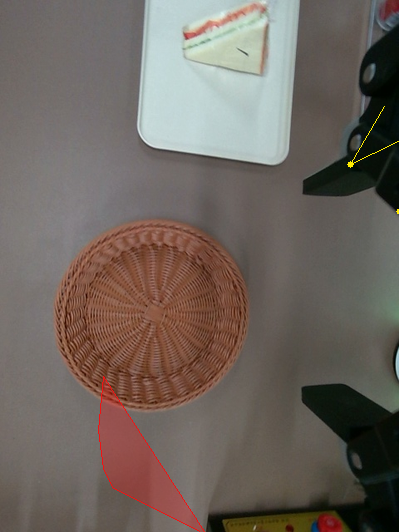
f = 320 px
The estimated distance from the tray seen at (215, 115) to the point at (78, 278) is thirty-five centimetres.
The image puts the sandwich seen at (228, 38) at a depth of fifty-three centimetres.
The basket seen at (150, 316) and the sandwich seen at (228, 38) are forty-seven centimetres apart.
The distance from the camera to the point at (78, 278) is forty-six centimetres.
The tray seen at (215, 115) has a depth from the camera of fifty-five centimetres.
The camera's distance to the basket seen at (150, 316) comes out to fifty-two centimetres.
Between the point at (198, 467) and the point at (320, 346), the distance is thirty-two centimetres.
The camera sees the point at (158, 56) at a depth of fifty-three centimetres.
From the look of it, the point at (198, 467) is fifty-seven centimetres from the camera.
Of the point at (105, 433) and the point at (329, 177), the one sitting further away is the point at (105, 433).
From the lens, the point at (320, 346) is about sixty-two centimetres away.
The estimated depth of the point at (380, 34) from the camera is sixty-two centimetres.
